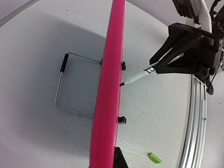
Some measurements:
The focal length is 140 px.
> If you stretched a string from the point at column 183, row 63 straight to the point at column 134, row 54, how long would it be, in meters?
0.273 m
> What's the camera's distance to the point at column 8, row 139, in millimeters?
221 mm
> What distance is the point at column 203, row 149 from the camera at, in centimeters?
36.8 cm
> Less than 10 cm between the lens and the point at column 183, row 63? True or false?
false
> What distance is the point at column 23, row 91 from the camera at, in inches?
11.0 in
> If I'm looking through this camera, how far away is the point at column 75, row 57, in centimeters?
36.8 cm
